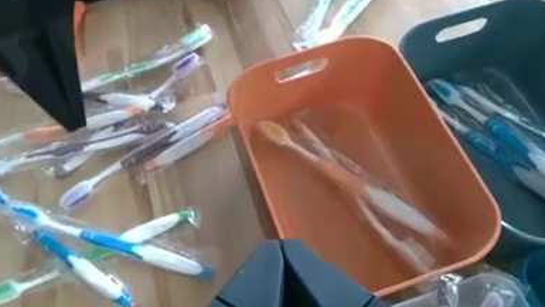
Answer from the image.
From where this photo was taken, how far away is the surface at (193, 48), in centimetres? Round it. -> The camera is 49 centimetres from the surface at (193, 48).
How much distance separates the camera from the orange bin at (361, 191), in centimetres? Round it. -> I'd estimate 38 centimetres.
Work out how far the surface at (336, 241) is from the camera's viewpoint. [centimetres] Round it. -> 38 centimetres.
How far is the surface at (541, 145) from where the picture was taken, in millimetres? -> The surface at (541, 145) sits about 382 millimetres away.
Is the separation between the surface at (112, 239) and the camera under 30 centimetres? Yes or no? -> No.
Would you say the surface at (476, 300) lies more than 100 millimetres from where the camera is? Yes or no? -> Yes.
